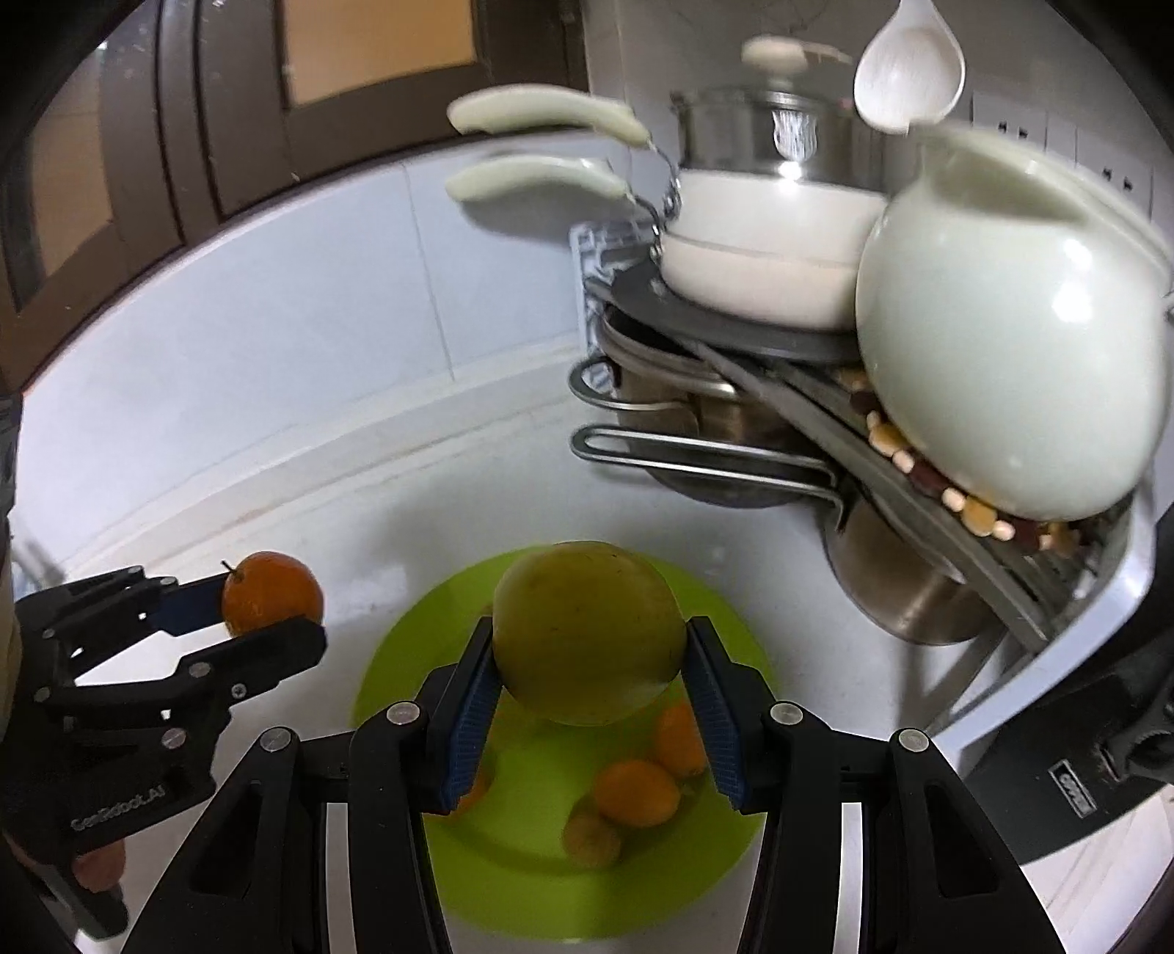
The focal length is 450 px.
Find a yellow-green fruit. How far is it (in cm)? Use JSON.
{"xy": [587, 630], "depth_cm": 9.5}
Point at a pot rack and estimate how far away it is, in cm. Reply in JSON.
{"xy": [734, 344], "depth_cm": 21.5}
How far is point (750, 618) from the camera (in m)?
0.251
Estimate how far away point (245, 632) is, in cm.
11.3
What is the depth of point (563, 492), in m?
0.339
